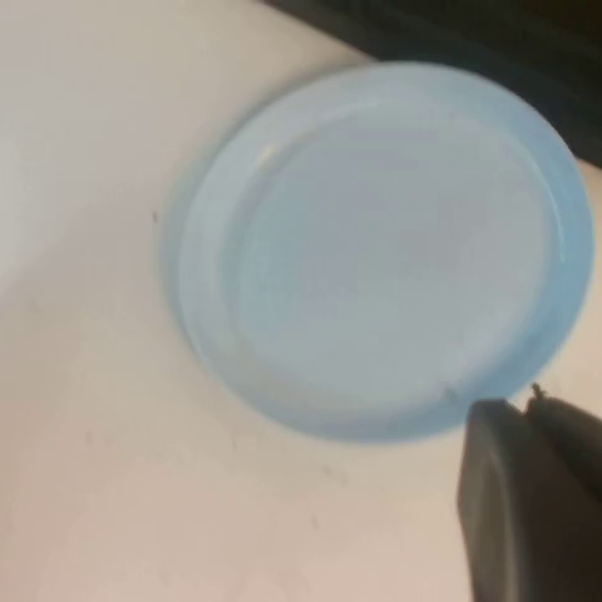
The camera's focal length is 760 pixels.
Query: Tell me how far into the scene the plate at pixel (x=388, y=250) sits, measured from the camera. (Unit: cm) Write numbers in words.
Result: thirty-seven centimetres
Query: Planning a pinch grasp on the plate at pixel (x=388, y=250): how wide is it? (Unit: cm) Write numbers in words.
Result: nineteen centimetres
